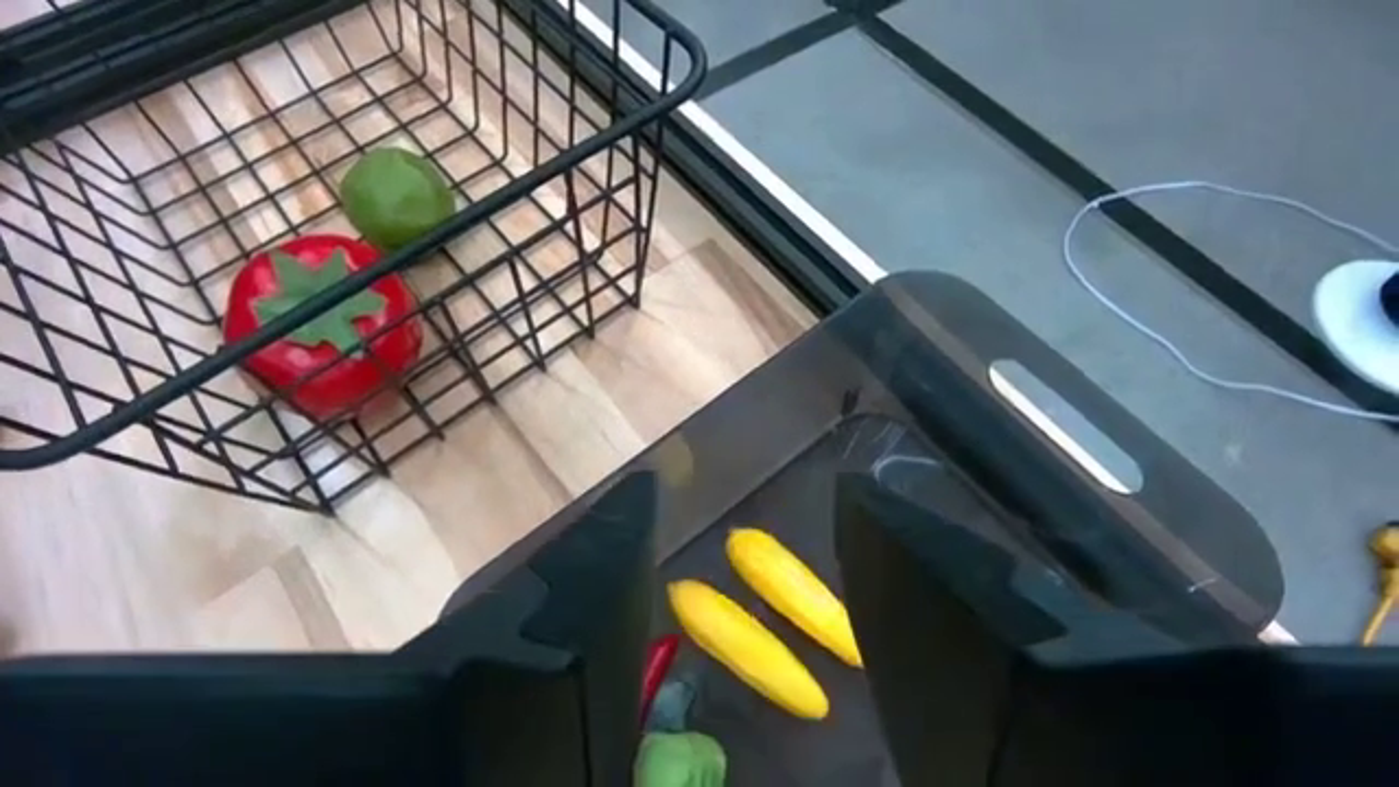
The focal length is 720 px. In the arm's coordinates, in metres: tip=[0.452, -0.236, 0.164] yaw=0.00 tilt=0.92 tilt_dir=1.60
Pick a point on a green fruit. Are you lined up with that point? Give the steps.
Green fruit: pixel (394, 195)
Going straight down, the gripper lands at: (746, 683)
Error right in the picture ≈ -0.145 m
Error up in the picture ≈ 0.190 m
Picture right, in the arm's axes = (cos(yaw), sin(yaw)) = (cos(0.00), sin(0.00)) = (1.000, 0.000)
Picture up, in the arm's axes = (-sin(yaw), cos(yaw)) = (0.000, 1.000)
Move = error right × picture right + error up × picture up = -0.145 × (1.000, 0.000) + 0.190 × (0.000, 1.000) = (-0.145, 0.190) m
New position = tip + move = (0.452, -0.236) + (-0.145, 0.190) = (0.307, -0.046) m
Distance to move = √((-0.145)² + 0.190²) = 0.239 m
Lined up (within 0.02 m)? 0.239 ≥ 0.02, so no
